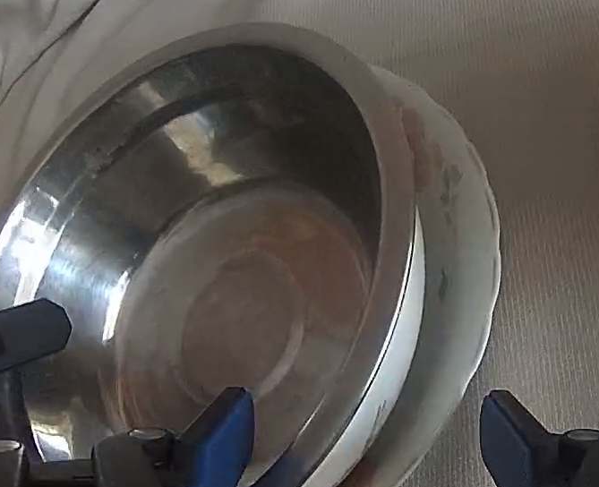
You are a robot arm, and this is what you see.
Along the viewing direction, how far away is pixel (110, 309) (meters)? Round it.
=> Approx. 0.22 meters
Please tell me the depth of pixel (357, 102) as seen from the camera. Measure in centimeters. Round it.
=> Approx. 16 centimeters
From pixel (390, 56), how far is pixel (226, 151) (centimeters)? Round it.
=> Approx. 11 centimeters
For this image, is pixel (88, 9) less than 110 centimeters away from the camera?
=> Yep
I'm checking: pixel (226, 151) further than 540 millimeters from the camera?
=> Nope
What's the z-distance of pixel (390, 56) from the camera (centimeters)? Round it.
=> Approx. 28 centimeters
